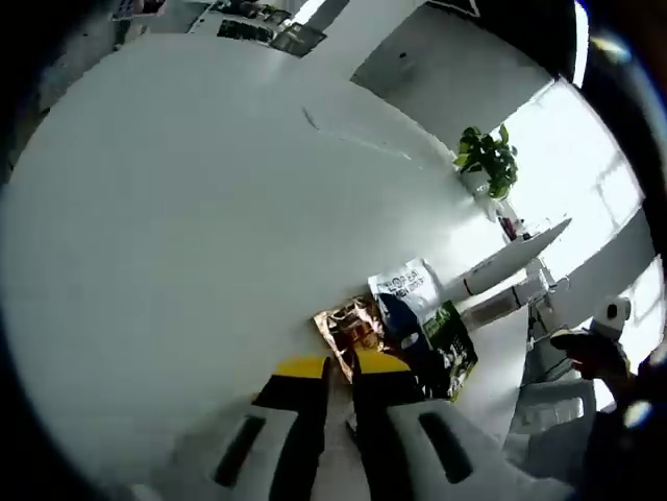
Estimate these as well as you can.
Along the camera's viewing axis, point (212, 149) is 163 millimeters out.
The picture puts point (350, 66) at a depth of 2004 millimeters.
Measured from the camera, point (329, 136) is 299 millimeters away.
Along the camera's viewing axis, point (365, 234) is 219 millimeters out.
The z-distance from the camera to point (306, 169) is 222 millimeters.
Between point (371, 230) and point (306, 169), the distance is 94 millimeters.
